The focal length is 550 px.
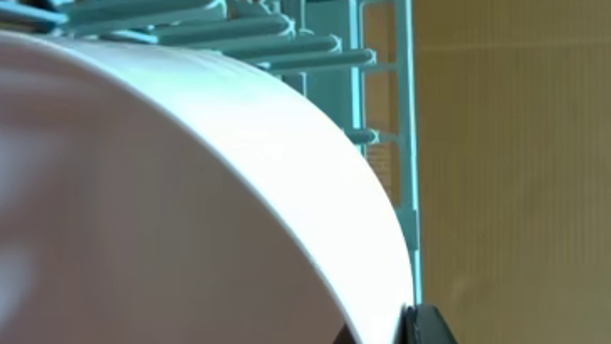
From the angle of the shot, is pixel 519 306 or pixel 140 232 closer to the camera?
pixel 140 232

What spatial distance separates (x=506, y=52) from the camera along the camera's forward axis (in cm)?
59.0

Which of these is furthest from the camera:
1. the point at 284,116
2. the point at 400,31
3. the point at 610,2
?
the point at 610,2

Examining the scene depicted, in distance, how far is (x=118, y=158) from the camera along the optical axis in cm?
13.5

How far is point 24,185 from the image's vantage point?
13.8 centimetres

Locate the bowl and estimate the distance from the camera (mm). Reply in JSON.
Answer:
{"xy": [113, 220], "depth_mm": 143}

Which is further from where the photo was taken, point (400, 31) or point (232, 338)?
point (400, 31)

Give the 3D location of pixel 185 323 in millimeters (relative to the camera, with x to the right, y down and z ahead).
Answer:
(-29, 37, 143)

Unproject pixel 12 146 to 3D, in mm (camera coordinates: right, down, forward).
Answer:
(-63, -6, 130)

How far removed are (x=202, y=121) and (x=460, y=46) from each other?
23.13 inches

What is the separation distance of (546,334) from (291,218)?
58.8 cm

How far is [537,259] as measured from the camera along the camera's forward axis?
57.5cm

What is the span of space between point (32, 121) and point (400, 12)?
0.317 metres

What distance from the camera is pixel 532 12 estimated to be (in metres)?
0.574

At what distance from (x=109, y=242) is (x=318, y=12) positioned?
0.309m

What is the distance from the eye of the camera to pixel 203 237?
13.5 cm

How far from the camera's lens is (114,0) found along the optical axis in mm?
221

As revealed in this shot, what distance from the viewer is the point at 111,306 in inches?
5.84
